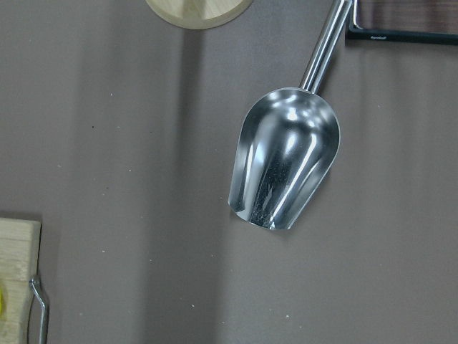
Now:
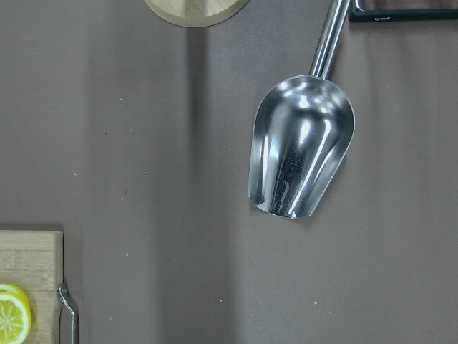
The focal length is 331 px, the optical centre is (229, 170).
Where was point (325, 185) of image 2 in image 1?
[307, 199]
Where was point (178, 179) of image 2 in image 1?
[161, 180]
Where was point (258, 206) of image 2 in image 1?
[238, 214]
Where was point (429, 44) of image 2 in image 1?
[423, 67]
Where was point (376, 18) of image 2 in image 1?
[372, 37]
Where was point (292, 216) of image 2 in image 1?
[271, 226]
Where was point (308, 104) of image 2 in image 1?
[296, 117]
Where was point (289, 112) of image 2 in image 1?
[277, 123]
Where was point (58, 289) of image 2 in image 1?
[30, 281]
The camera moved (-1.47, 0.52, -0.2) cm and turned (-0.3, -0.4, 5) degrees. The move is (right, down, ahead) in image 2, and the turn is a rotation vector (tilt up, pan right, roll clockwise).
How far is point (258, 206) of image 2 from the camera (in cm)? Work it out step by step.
Match in image 1: (238, 214)
Lens distortion: small
Corrected for the turn = (238, 214) rotated by (0.3, 0.4, -5) degrees = (244, 211)
Parallax in x = 244 - 258 = -14 px
Pixels from centre = 244 - 229 = 15 px
Depth = (focal length * move right - pixels from centre * move ahead) / parallax = (331 * (-1.47) - 15 * (-0.2)) / (-14) = (-486.57 - (-3)) / (-14) = -483.57 / (-14) = 34.5 cm
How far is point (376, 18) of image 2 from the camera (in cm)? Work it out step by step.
Match in image 1: (372, 37)
Lens distortion: small
Corrected for the turn = (372, 37) rotated by (0.3, 0.4, -5) degrees = (363, 22)
Parallax in x = 363 - 376 = -13 px
Pixels from centre = 363 - 229 = 134 px
Depth = (focal length * move right - pixels from centre * move ahead) / parallax = (331 * (-1.47) - 134 * (-0.2)) / (-13) = (-486.57 - (-26.8)) / (-13) = -459.77 / (-13) = 35.4 cm
